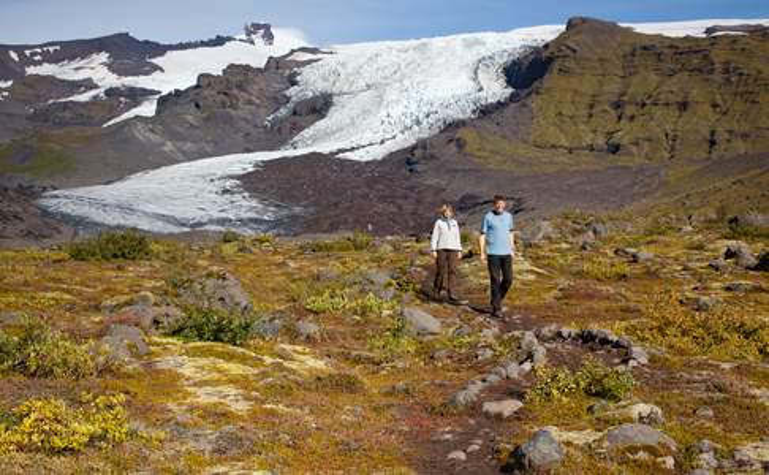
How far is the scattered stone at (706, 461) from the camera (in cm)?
945.3
